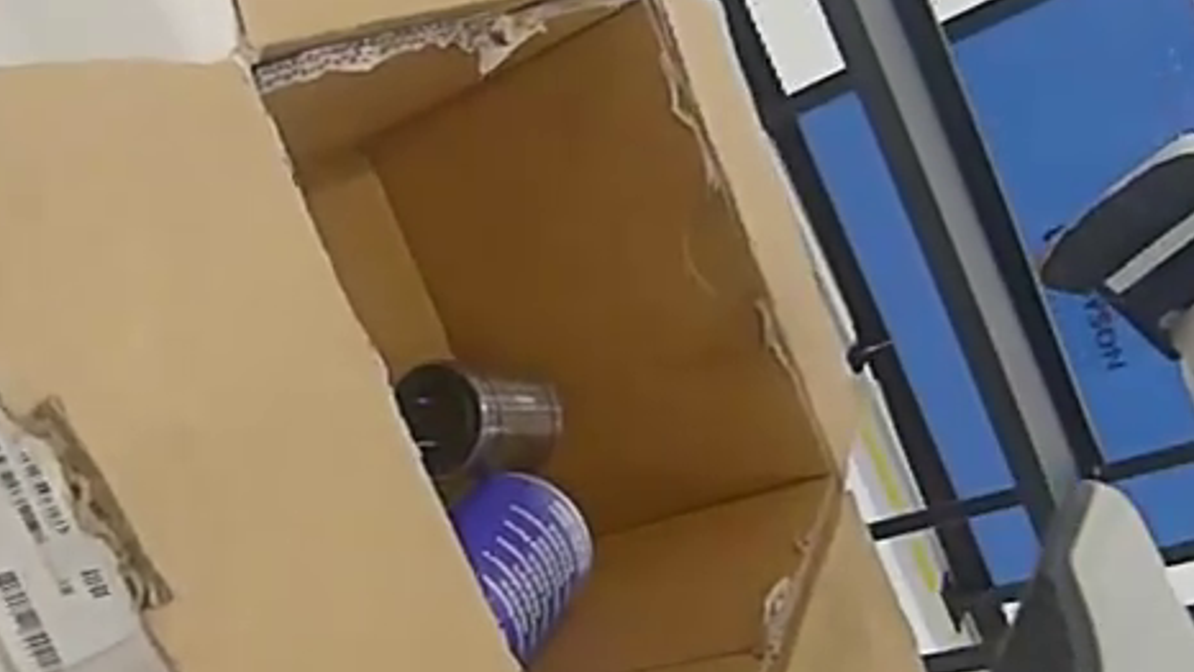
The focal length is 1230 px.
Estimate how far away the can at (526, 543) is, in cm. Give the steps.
True span ≈ 6.4 cm
Opposite edges: (495, 476), (563, 620)
Span in the image = √((563 - 495)² + (620 - 476)²) = 159 px
Distance from the camera = focal length × true span / span in the image = 1230 × 6.4 / 159 = 49.5 cm
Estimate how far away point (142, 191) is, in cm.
18.7
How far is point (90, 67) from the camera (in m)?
0.184
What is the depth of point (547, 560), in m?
0.477
